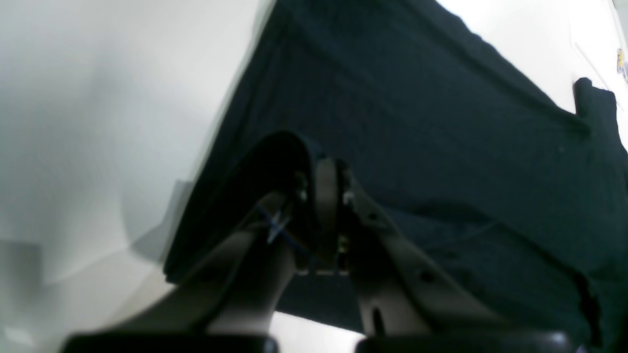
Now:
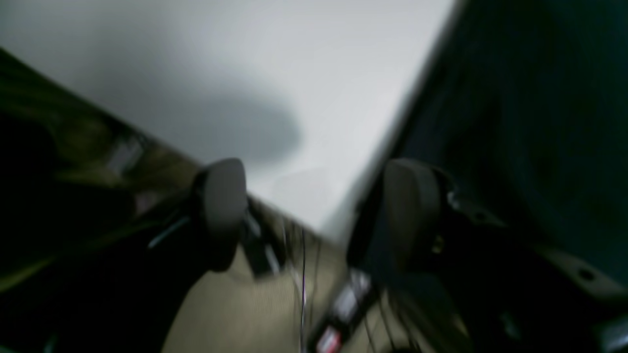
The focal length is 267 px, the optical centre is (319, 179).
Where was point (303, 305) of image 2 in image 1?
out of view
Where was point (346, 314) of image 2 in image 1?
out of view
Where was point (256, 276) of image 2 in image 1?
out of view
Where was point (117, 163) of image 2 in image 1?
out of view
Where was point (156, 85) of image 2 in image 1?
out of view
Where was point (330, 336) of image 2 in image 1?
out of view
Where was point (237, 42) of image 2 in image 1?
out of view
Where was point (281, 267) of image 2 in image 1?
out of view
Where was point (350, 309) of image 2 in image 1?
out of view
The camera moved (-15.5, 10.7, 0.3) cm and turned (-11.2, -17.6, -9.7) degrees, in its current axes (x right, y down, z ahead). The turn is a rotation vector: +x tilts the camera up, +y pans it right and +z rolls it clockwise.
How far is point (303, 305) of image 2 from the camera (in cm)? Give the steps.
In image 1: out of view, so can't triangulate
Depth by eye ≈ 87.3 cm
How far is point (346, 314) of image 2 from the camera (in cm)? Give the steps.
In image 1: out of view, so can't triangulate
Depth by eye ≈ 82.8 cm
